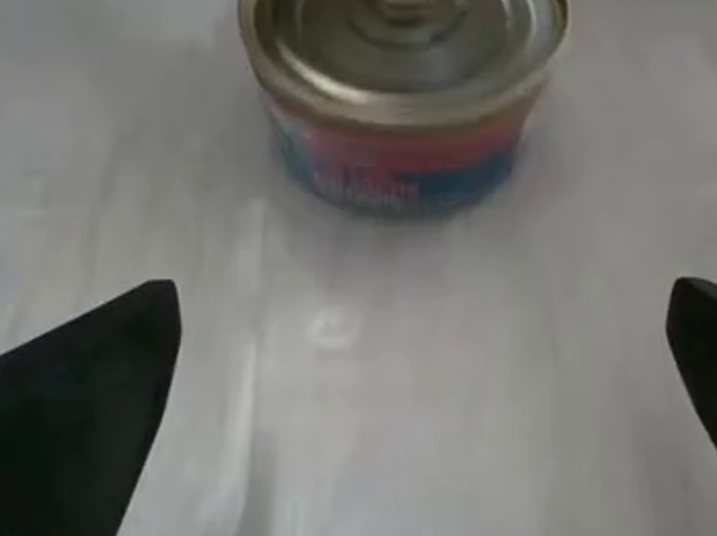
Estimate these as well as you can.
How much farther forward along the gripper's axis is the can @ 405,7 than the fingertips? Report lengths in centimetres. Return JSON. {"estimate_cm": 8.9}
